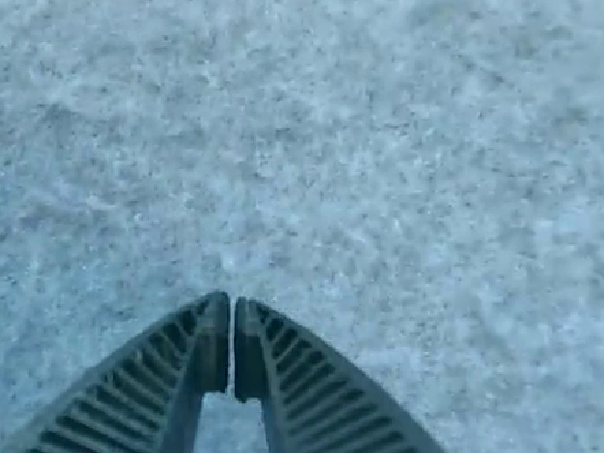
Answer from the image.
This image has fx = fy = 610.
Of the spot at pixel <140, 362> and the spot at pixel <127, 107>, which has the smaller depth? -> The spot at pixel <140, 362>.
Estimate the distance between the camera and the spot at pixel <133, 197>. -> 6.8 inches.
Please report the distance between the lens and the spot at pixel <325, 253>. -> 6.4 inches.
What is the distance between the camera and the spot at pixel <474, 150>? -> 6.6 inches.
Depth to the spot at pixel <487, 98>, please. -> 6.8 inches.
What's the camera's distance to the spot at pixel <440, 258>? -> 6.3 inches.
